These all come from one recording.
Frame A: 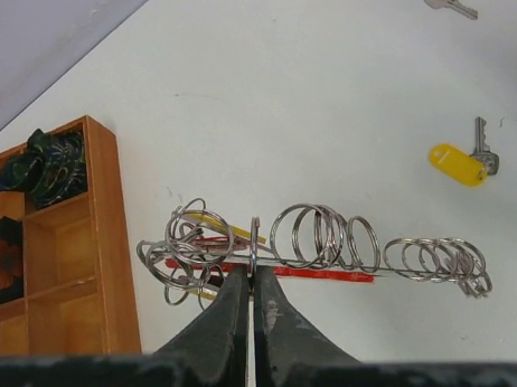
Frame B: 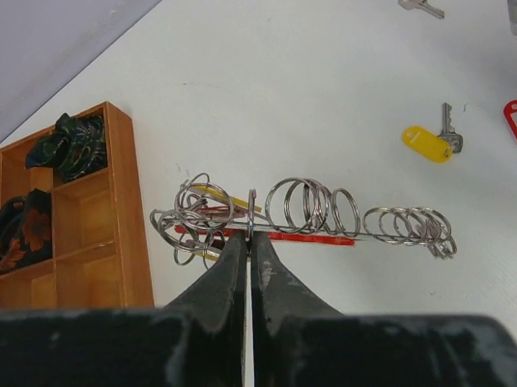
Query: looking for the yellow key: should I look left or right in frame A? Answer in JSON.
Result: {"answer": "right"}
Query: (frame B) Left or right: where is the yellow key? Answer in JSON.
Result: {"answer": "right"}
